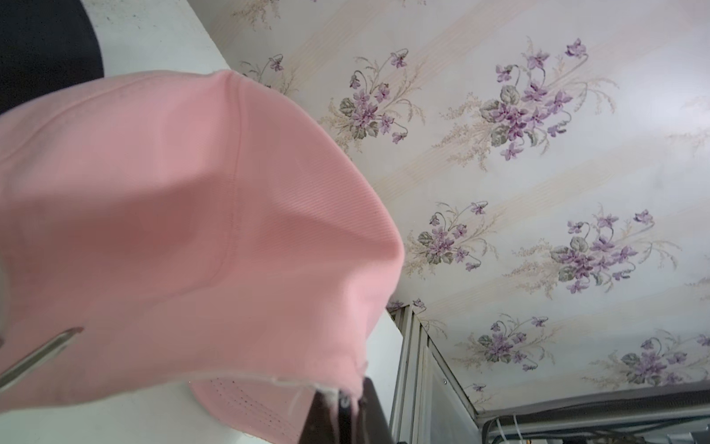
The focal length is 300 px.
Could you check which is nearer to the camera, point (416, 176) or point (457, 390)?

point (416, 176)

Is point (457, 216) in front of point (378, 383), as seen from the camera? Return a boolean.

false

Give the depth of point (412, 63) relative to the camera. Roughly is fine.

approximately 41 centimetres

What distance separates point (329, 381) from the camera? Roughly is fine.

approximately 8 centimetres

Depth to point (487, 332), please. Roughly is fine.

approximately 55 centimetres

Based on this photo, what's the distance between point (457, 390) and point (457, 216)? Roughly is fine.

approximately 35 centimetres

